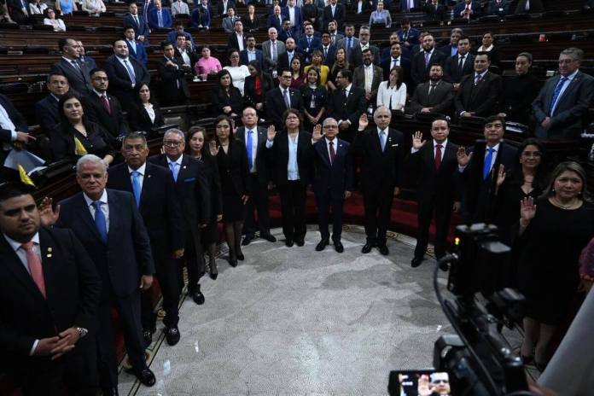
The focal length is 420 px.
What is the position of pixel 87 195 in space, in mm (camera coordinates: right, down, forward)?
(-1184, -17, 2352)

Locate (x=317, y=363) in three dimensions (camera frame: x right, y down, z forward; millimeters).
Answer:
(144, 1134, 2855)

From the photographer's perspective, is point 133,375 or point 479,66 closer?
point 133,375

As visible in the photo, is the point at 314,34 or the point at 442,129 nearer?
the point at 442,129

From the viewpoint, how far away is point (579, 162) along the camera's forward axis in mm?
3002

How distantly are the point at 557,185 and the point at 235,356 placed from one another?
2361mm

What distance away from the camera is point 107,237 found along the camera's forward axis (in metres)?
2.38

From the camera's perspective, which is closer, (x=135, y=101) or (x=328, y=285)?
(x=328, y=285)

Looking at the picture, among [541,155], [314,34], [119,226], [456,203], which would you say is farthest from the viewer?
[314,34]

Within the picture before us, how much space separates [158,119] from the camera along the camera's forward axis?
473cm

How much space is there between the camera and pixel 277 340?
310cm

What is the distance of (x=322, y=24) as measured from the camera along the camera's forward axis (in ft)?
28.9

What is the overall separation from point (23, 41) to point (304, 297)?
692cm

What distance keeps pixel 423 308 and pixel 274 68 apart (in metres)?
4.77

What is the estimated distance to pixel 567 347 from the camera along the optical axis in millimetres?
1378

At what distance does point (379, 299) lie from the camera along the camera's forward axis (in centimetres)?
357

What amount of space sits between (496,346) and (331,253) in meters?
3.40

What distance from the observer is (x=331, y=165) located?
4.28 meters

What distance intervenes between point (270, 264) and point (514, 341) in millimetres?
2242

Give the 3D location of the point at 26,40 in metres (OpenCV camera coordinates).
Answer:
(-4.68, -2.73, 7.21)

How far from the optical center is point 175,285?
3084 millimetres

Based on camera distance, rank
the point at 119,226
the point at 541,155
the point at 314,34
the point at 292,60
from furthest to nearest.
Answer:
the point at 314,34 → the point at 292,60 → the point at 541,155 → the point at 119,226

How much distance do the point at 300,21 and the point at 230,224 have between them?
236 inches
